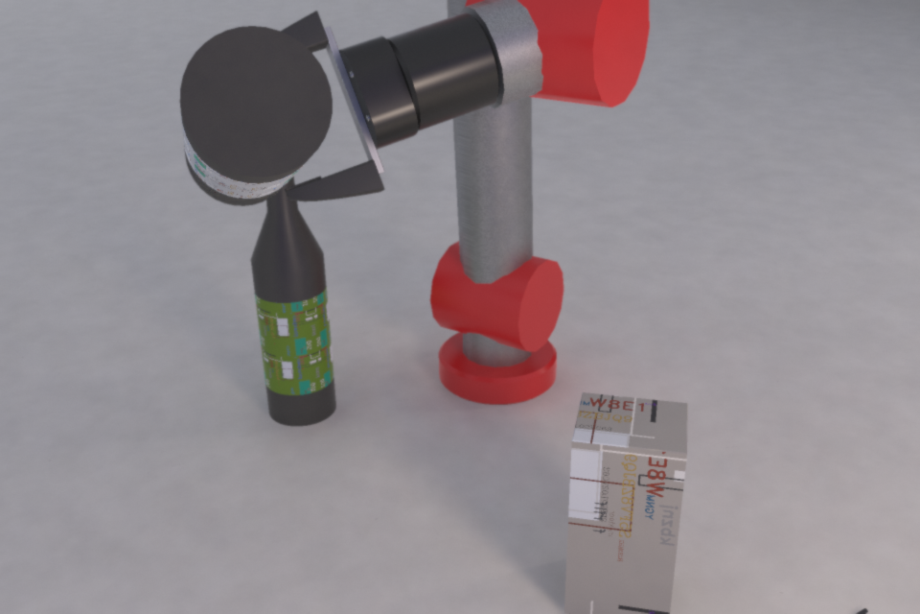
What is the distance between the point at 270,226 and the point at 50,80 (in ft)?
6.795

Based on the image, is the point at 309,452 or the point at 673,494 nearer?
the point at 673,494

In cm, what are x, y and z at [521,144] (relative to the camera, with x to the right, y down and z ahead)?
(6.3, -16.7, 96.6)

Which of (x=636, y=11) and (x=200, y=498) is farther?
(x=200, y=498)

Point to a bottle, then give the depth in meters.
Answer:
(293, 316), 0.976 meters

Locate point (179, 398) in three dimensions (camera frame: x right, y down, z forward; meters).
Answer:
(-0.325, 0.106, 1.091)

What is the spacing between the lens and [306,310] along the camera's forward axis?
3.212 feet

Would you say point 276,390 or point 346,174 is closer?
point 346,174

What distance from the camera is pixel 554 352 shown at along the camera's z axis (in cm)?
110.7

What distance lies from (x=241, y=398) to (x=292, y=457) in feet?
0.469

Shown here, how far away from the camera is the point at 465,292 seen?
1.042m

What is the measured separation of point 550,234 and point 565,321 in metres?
0.320

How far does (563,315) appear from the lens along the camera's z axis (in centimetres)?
127.3

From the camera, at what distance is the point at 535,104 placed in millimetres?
2347

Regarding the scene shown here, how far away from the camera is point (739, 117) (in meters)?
2.200

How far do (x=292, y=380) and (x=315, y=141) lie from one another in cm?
48.9

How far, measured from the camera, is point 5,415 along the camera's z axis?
1.063 metres

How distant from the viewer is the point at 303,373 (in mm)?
1007
